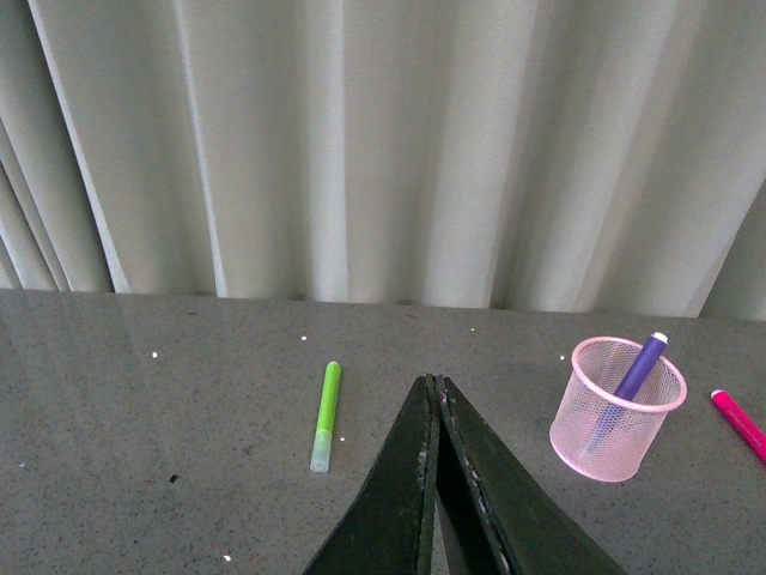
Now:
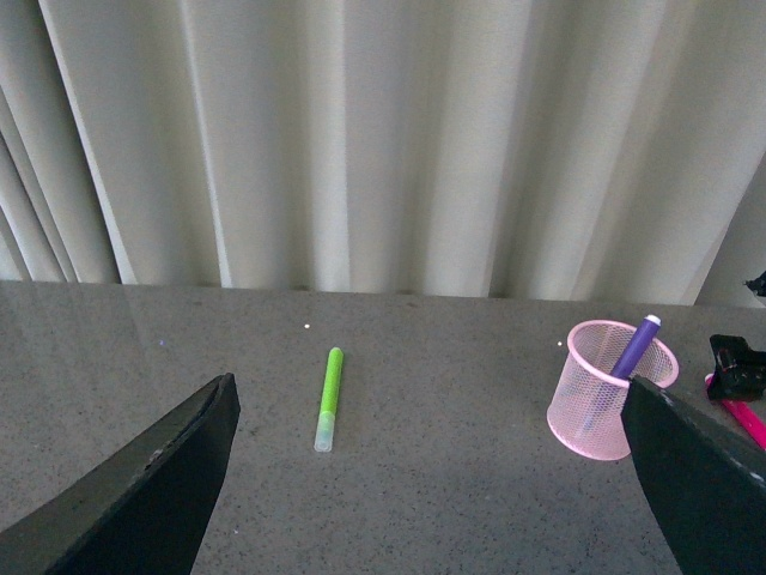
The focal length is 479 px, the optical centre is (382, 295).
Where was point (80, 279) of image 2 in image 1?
[73, 288]
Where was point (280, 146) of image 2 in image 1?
[277, 154]
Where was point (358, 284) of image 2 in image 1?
[356, 294]
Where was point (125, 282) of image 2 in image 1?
[118, 290]
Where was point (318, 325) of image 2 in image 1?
[316, 337]
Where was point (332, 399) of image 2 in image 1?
[328, 416]
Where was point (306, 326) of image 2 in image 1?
[303, 338]
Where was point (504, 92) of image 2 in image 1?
[507, 101]
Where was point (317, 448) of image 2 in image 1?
[313, 468]
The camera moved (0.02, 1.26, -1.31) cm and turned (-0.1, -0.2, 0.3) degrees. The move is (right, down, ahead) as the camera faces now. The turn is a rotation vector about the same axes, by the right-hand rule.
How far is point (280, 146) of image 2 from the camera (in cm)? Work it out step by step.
In image 1: (277, 154)
Lens distortion: small
Without the rotation = (277, 154) rotated by (0.1, 0.2, -0.3) degrees = (278, 154)
Shift in y = 154 - 146 = 8 px, too small to triangulate
Estimated depth ≈ 57.3 cm
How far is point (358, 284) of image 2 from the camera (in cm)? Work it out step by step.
In image 1: (356, 294)
Lens distortion: small
Without the rotation = (356, 294) rotated by (0.1, 0.2, -0.3) degrees = (358, 293)
Shift in y = 293 - 284 = 9 px, too small to triangulate
Estimated depth ≈ 65.2 cm
